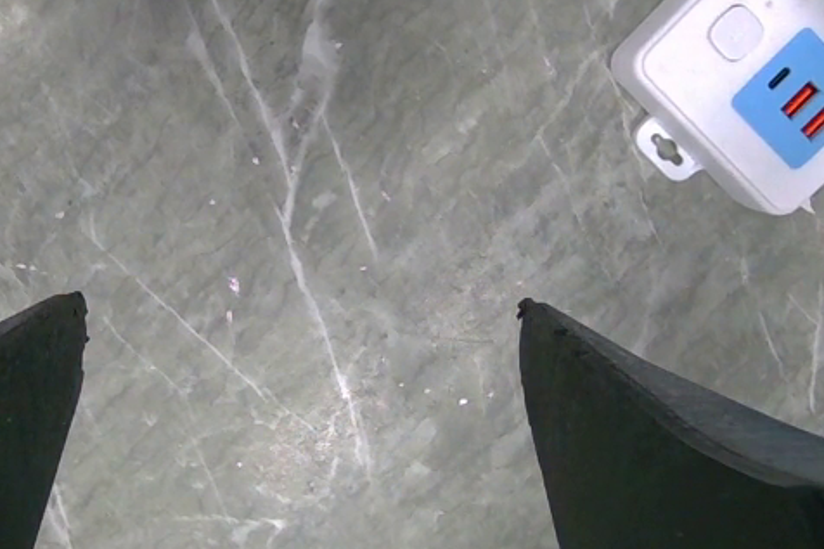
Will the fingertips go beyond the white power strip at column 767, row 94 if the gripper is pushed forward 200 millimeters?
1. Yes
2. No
1

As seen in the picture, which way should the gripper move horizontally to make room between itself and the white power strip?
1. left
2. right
1

